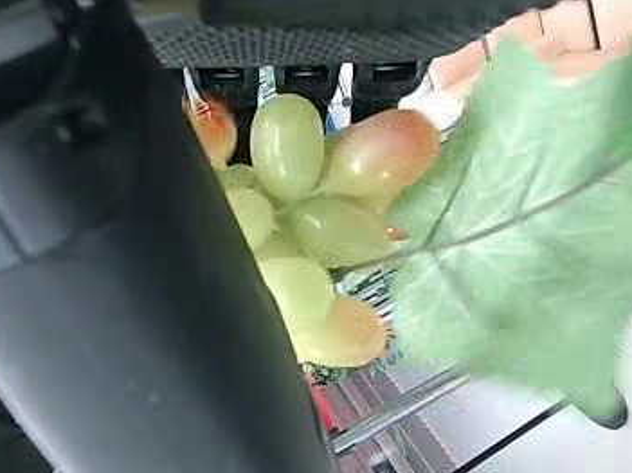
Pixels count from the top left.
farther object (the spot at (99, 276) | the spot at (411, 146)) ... The spot at (411, 146)
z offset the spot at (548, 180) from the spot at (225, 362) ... 0.084 metres
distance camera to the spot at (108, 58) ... 0.056 metres
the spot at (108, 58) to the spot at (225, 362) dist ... 0.041 metres
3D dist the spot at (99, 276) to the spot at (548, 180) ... 0.131 metres
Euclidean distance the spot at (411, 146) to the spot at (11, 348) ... 0.101 metres
